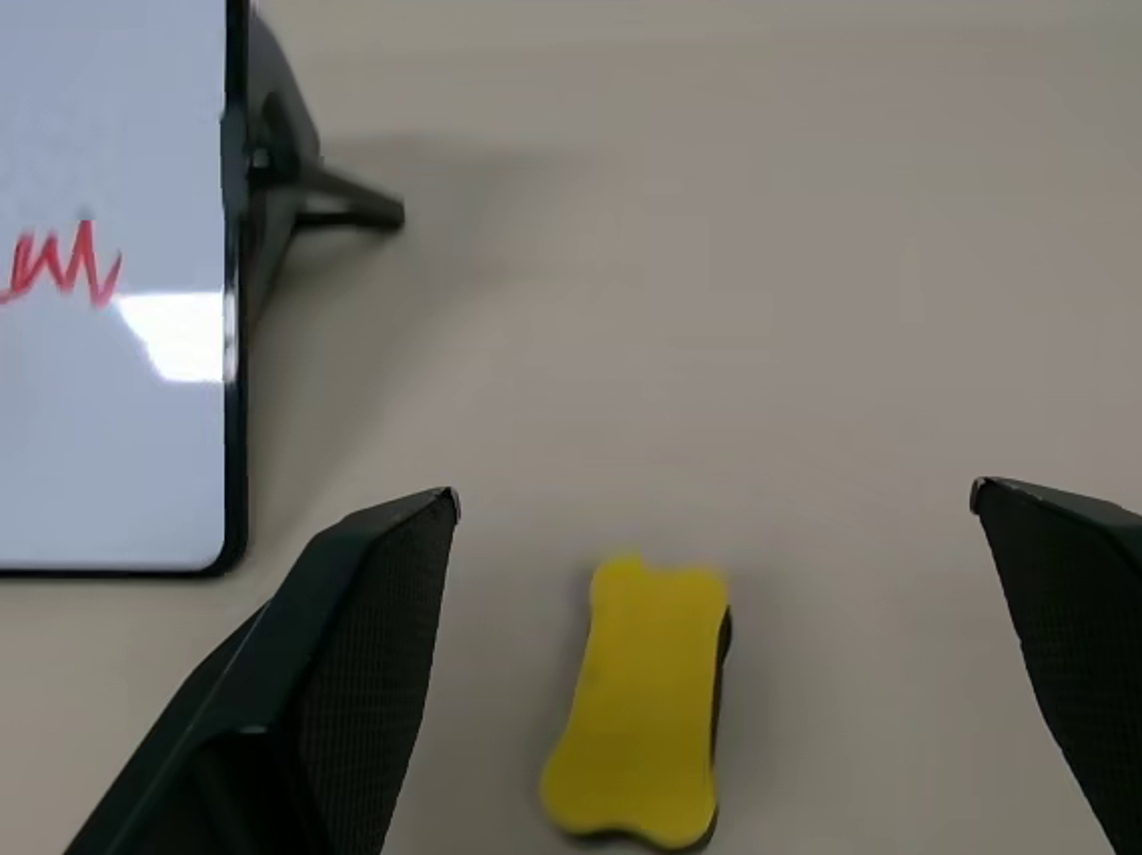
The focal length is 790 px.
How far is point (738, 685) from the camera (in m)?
0.201
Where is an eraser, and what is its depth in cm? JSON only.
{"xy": [648, 703], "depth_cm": 18.4}
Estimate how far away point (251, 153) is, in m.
0.231
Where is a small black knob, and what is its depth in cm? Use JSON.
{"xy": [301, 177], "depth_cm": 24.4}
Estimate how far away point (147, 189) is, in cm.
23.1
